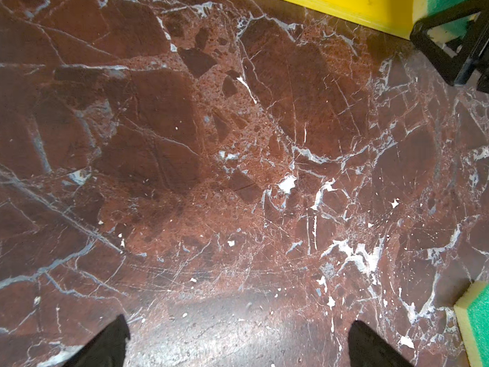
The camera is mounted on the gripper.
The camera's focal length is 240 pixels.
(1) Would the jaws have to travel up or down in the wrist-cam image to be aimed directly at the marble seen at 215,165? Answer in a sentence.
Solution: Judging by the wrist camera, the tool tip reaches alignment with the marble seen at 215,165 by moving up.
(2) Quick one: lateral offset from the jaws to the green sponge seen at 482,326? Answer in a sentence.
Solution: The left/right displacement of the green sponge seen at 482,326 relative to the tool tip is 332 mm to the right.
(3) Is the marble seen at 215,165 found on the right side of the jaws from the camera's view?
Solution: No
(4) In this picture, how far from the camera is the green sponge seen at 482,326? Answer in a sentence.
Solution: From the viewpoint of this photo, the green sponge seen at 482,326 is 317 mm away.
(5) How deep is the marble seen at 215,165 relative to the fingertips, in the gripper's pointing direction? Answer in a sentence.
Solution: The forward offset of the marble seen at 215,165 from the gripper's fingertips along the approach axis is 132 mm.
